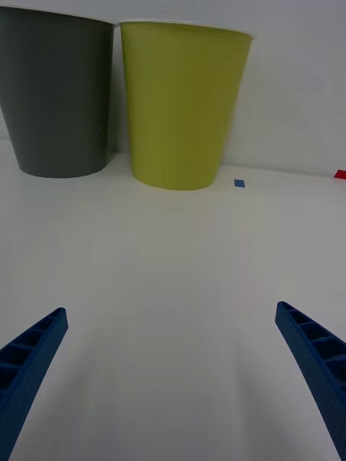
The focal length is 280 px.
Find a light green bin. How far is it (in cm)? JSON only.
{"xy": [181, 109], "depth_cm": 40.1}
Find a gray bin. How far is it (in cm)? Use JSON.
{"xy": [58, 94], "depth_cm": 40.2}
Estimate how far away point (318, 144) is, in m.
0.591
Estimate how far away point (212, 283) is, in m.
0.285
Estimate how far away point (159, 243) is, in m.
0.337
